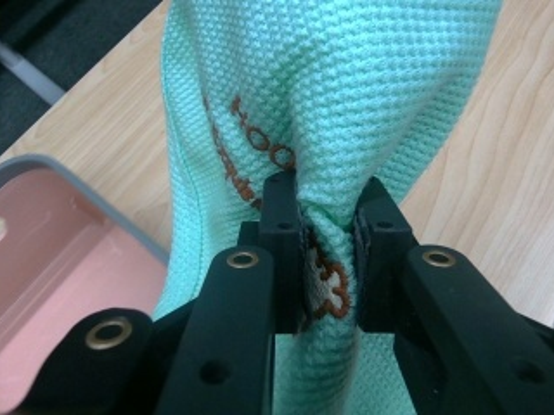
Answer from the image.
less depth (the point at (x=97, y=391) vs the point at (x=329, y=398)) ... The point at (x=97, y=391)
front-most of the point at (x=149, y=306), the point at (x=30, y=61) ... The point at (x=149, y=306)
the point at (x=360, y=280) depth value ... 8.4 cm
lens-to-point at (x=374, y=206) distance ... 8.8 cm
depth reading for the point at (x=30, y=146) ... 37.1 cm
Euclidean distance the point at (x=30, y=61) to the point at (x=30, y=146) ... 145.5 cm
